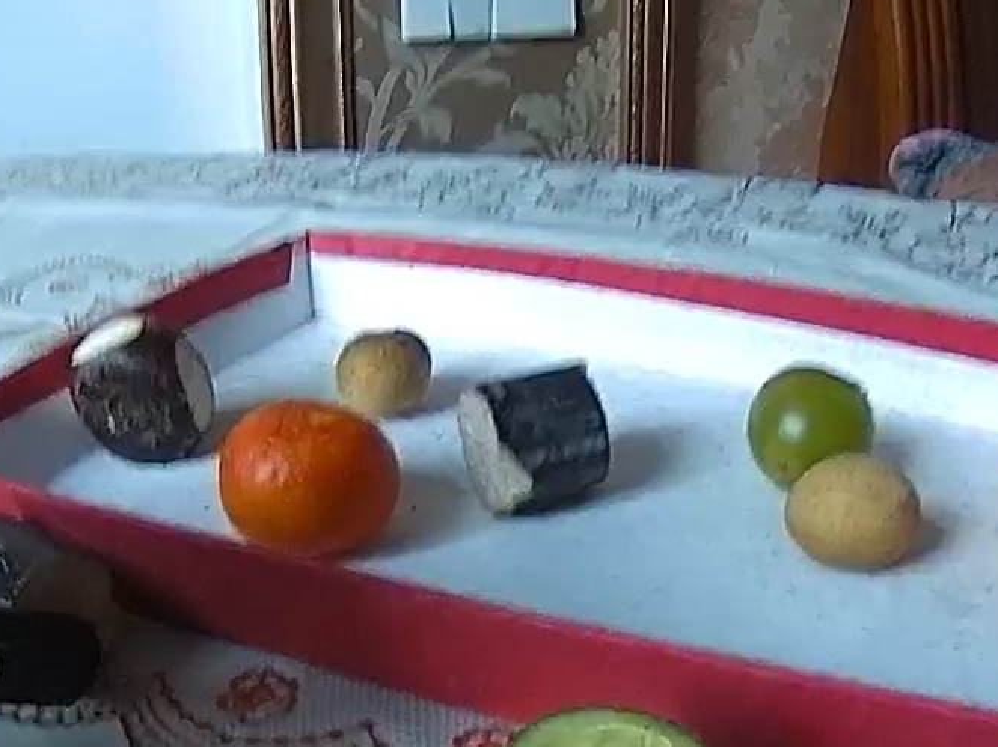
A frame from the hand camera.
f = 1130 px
Starting from the red tray at x=914, y=708, which way in the image do you go to reach the dark green round fruit at x=813, y=416: up or down?
up
Which 3D move takes the tan round fruit at x=846, y=511 to the dark green round fruit at x=813, y=416, stated as camera left/right, up/down and forward/back distances? Answer in centimetres. Use signs: + is left and down and forward.
+0.2, -2.5, +2.9
Please say whether the tan round fruit at x=846, y=511 is too wide for gripper fingers that open to 1.3cm. Reply YES or NO.
YES
hey, quick one: if someone slid the dark green round fruit at x=813, y=416 over to the red tray at x=914, y=708, would it be getting closer to the camera or farther from it?
closer
